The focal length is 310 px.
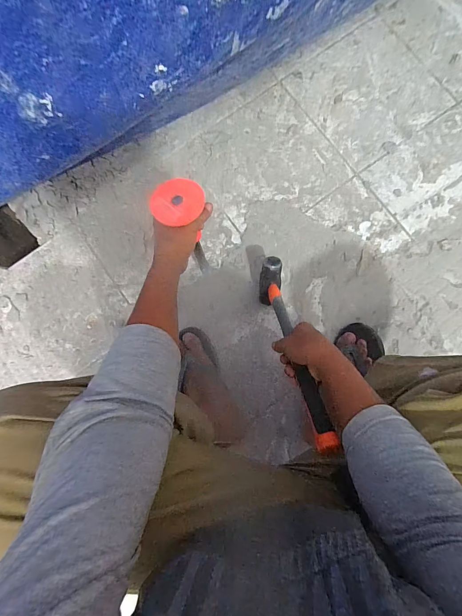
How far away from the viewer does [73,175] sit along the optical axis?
2.425ft

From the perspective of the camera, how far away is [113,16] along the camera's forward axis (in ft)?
1.250

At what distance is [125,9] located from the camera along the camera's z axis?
380 millimetres

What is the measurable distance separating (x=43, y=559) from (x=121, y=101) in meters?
0.532

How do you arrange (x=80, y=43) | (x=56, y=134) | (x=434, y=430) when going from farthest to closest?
(x=56, y=134) > (x=80, y=43) > (x=434, y=430)

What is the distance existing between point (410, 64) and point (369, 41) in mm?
115

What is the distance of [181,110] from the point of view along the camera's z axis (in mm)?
714

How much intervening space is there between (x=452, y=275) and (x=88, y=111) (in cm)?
76.0

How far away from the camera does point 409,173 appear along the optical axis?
719 mm

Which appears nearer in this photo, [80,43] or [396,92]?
[80,43]

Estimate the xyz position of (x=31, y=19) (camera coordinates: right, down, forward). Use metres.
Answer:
(-0.226, -0.327, 0.354)

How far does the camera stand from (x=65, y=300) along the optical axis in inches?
27.89

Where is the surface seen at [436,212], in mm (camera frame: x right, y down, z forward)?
(463, -214, 702)

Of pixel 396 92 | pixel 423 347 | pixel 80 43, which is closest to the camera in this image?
pixel 80 43

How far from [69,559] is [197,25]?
591 mm

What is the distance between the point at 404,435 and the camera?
333 mm

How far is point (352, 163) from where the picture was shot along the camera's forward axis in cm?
73.0

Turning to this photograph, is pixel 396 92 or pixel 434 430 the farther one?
pixel 396 92

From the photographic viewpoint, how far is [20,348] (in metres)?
0.698

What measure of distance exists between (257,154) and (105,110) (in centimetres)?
38.4

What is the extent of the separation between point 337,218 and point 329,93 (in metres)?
0.315

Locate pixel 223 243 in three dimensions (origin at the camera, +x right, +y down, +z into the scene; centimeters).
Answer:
(-1.7, -14.8, 71.6)

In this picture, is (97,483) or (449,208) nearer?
(97,483)
